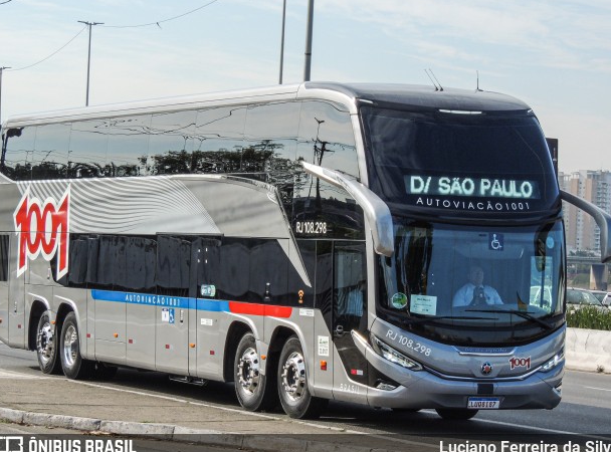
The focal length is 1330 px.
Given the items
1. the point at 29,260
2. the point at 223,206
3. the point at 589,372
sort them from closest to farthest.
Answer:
the point at 223,206 < the point at 29,260 < the point at 589,372

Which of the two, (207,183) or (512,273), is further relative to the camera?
(207,183)

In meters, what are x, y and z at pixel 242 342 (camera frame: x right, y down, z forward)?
(-0.80, 1.47, 16.84)

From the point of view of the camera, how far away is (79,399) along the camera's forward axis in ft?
54.4

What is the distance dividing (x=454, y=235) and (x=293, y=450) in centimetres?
318

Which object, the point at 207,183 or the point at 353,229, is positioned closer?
the point at 353,229

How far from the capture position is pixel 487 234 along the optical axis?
1433cm

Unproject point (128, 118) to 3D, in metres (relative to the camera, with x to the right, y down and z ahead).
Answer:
(-2.71, -1.65, 20.27)

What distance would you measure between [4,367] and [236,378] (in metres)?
7.32

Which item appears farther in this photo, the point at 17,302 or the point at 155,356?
the point at 17,302

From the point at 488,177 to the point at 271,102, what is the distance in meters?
3.41

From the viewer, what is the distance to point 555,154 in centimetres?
2456

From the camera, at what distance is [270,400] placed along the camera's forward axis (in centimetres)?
1622

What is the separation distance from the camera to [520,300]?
1441cm

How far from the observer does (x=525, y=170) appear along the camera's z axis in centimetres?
1477

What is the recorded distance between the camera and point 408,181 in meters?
14.3

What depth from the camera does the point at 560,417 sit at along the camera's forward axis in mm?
17168

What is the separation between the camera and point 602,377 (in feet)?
85.4

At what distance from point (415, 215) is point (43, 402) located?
16.5 feet

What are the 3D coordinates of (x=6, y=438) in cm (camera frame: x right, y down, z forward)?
(-286, 203, 1269)

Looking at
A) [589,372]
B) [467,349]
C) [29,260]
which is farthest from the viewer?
[589,372]

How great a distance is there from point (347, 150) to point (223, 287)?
333 centimetres

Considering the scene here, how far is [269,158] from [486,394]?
4223 mm
